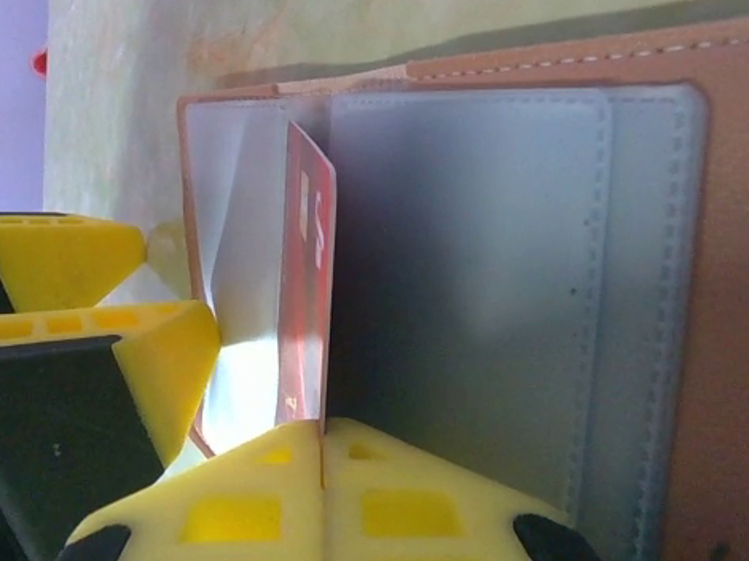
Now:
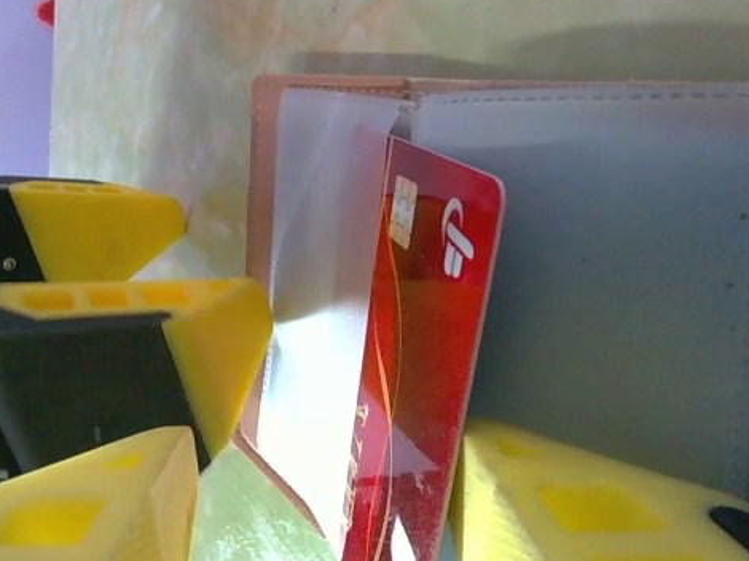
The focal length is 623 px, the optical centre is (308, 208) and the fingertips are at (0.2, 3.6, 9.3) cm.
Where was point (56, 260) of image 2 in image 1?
[24, 291]
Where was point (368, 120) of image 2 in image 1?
[265, 126]
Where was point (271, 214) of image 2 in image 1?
[196, 230]
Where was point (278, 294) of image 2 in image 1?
[217, 311]
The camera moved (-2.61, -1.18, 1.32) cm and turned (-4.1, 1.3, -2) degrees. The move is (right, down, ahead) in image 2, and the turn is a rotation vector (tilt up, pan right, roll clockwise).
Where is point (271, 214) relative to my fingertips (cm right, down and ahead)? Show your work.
Match in image 1: (196, 230)
Lens distortion: small
Corrected for the turn = (196, 230) rotated by (4.1, -1.3, 2) degrees = (181, 181)
Disparity in x = 181 - 271 = -90 px
Pixels from centre = 181 - 308 = -127 px
Depth = (focal length * move right - pixels from centre * move ahead) / disparity = (623 * (-2.61) - (-127) * 1.32) / (-90) = (-1626.03 - (-167.64)) / (-90) = -1458.39 / (-90) = 16.2 cm
Right of the camera = (x - centre x) * depth / focal length = (271 - 308) * 16.2 / 623 = -1.0 cm
Down from the camera = (y - centre y) * depth / focal length = (214 - 208) * 16.2 / 623 = 0.2 cm
From the fingertips = (right, down, depth) - fingertips = (-1.0, 0.2, 16.2) - (0.2, 3.6, 9.3) = (-1.2, -3.4, 6.9) cm
Is that point where the fingertips would close? no
